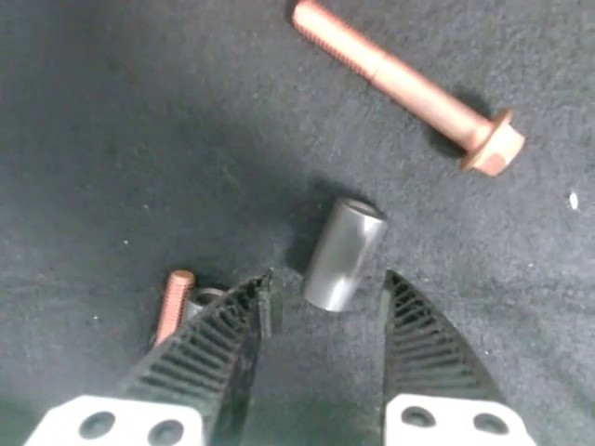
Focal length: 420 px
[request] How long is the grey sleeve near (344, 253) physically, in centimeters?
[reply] 4 cm
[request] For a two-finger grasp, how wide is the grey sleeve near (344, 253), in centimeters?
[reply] 2 cm
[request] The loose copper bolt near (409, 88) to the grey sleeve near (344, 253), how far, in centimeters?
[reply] 5 cm
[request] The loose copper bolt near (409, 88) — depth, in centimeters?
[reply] 12 cm
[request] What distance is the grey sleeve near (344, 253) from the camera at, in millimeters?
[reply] 135 mm
